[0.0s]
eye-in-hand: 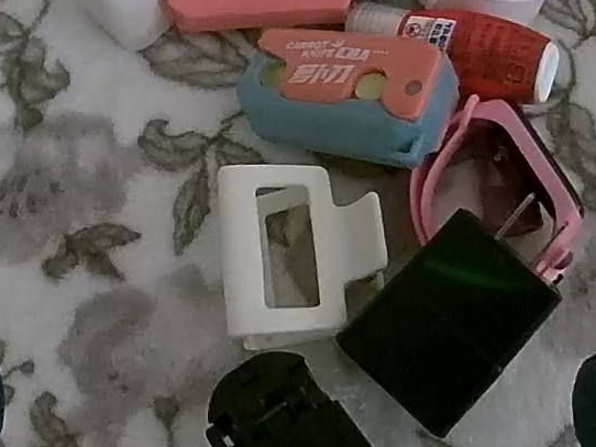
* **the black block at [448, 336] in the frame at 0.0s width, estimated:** 5.3 cm
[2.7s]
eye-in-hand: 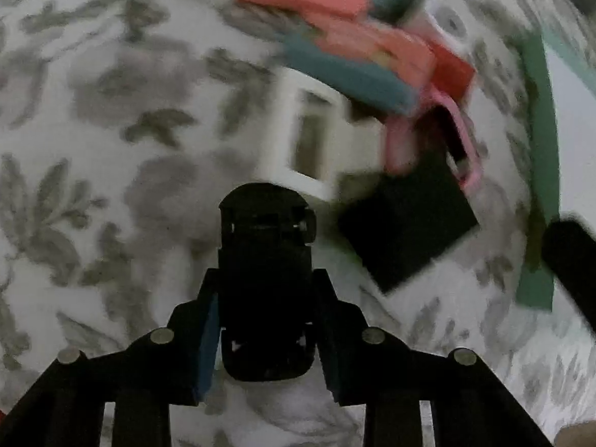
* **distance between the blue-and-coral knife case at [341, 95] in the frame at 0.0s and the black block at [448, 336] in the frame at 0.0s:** 8.2 cm
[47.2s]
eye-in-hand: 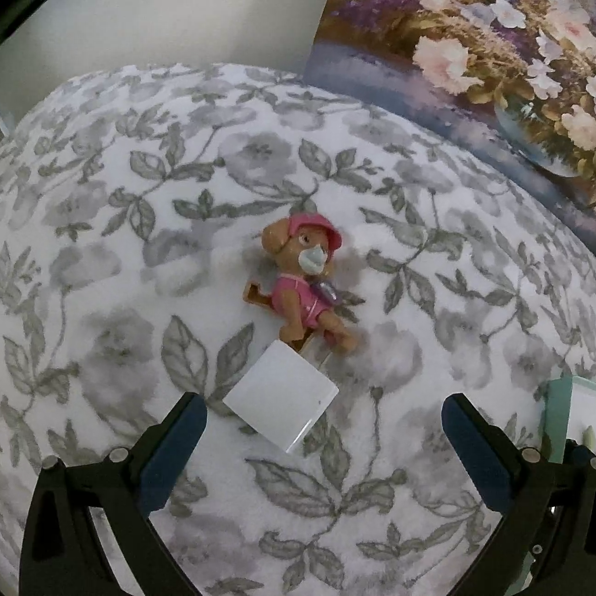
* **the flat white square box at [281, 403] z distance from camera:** 12.8 cm
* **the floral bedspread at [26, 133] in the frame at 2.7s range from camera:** 11.6 cm
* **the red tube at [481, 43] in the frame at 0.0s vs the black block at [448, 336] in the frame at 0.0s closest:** the black block
